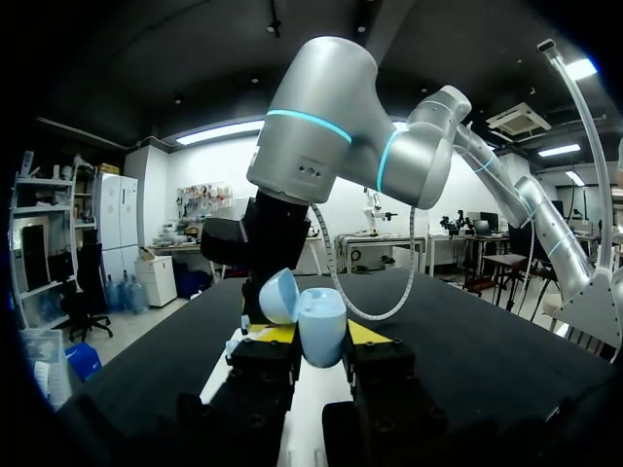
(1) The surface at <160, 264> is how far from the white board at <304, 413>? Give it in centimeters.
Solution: 274.5cm
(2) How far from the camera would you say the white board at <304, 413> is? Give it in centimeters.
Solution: 13.9cm
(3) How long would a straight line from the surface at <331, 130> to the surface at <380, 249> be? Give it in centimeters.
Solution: 313.3cm
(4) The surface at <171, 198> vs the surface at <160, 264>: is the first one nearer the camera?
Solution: no
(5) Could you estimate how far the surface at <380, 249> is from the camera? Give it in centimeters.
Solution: 317.8cm
